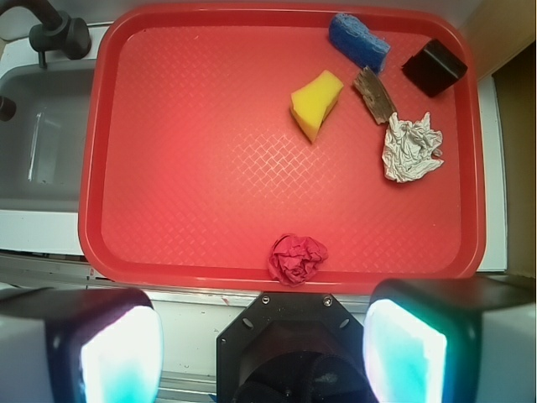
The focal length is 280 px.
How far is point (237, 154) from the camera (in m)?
0.300
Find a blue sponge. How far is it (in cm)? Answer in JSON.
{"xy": [360, 43], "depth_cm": 28.4}
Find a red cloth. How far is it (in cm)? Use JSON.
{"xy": [298, 259], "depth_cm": 26.3}
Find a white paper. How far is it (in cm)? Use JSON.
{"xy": [411, 149], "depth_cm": 27.6}
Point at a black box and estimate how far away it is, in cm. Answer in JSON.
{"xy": [434, 68], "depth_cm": 26.7}
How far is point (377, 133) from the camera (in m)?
0.299
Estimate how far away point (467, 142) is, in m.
0.288
